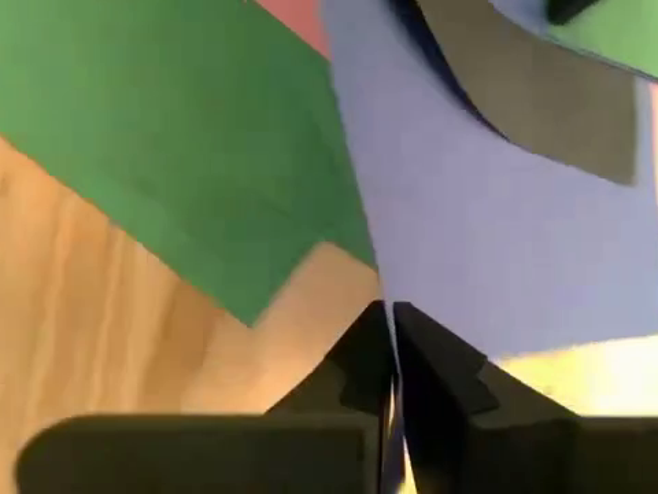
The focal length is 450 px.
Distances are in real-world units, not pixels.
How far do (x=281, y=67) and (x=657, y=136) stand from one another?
0.253 metres

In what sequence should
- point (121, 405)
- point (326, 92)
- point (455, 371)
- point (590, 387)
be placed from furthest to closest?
point (590, 387) → point (326, 92) → point (121, 405) → point (455, 371)

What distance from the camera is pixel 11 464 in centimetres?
12.3

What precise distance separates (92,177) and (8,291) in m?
0.038

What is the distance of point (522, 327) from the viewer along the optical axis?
0.211 meters

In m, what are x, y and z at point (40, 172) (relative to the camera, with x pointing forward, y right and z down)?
(0.132, -0.082, -0.021)

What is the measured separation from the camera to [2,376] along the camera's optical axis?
0.404 ft

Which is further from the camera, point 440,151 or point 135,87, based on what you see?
point 440,151

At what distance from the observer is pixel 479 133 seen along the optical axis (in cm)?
20.7

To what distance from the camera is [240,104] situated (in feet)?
0.519

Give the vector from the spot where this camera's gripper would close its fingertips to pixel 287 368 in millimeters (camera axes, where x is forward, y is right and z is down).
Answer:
(51, -32, 24)

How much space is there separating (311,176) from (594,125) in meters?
0.182

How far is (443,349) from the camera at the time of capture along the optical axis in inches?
2.97

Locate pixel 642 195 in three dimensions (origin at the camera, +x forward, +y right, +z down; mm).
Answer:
(261, 194, -32)

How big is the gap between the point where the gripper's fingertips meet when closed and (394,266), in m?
0.075

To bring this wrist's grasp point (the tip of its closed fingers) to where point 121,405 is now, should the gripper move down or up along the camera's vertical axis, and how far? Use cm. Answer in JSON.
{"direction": "down", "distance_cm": 2.8}

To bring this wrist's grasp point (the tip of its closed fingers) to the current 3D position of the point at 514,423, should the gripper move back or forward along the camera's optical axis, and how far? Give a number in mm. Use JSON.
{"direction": "back", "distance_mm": 56}

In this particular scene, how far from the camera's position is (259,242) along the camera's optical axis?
0.158 m

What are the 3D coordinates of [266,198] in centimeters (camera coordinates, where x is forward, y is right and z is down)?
(16.0, -2.2, -1.7)

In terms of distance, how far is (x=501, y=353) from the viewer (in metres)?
0.203

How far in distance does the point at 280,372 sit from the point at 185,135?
0.087 metres

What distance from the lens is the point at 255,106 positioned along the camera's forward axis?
161 millimetres

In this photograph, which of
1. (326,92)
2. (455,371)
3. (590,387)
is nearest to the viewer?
(455,371)

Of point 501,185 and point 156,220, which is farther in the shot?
point 501,185

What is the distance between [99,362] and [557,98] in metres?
0.244

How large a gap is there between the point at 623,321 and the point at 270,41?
238 mm
